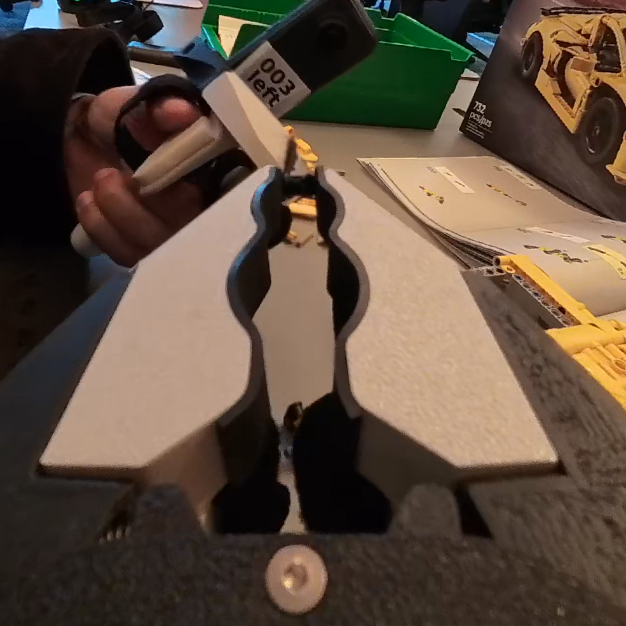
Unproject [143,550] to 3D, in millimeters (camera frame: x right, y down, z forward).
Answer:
(-17, 23, 56)

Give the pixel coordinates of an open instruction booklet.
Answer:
(520, 224)

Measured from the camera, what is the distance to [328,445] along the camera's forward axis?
247 mm

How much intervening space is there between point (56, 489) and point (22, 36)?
311mm

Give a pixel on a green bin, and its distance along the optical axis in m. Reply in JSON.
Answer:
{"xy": [388, 72], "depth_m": 0.547}

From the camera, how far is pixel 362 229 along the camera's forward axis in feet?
0.346

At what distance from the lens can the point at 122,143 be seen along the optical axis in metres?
0.223

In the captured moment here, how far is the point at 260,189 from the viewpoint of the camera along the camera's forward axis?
0.382 feet

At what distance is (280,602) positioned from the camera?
0.179 feet

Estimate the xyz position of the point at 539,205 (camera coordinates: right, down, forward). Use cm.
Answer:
(22.5, -11.2, 50.3)

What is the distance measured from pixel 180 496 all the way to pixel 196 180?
18.7 cm

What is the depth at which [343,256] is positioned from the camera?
0.100 m

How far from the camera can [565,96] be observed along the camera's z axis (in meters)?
0.515

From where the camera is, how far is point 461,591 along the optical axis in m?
0.054

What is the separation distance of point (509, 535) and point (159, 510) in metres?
0.039

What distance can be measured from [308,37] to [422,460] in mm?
260
